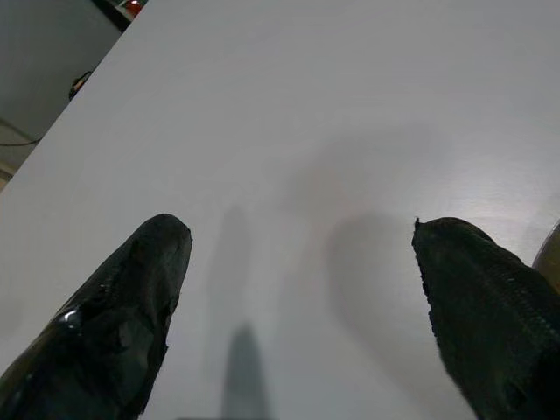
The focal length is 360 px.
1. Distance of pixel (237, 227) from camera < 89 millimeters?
No.
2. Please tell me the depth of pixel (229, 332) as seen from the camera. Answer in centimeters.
About 15.2 centimeters.
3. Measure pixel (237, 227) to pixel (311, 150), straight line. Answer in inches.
About 2.2 inches.
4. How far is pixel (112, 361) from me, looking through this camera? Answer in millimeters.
About 61 millimeters.
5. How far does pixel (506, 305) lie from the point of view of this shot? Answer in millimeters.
About 65 millimeters.
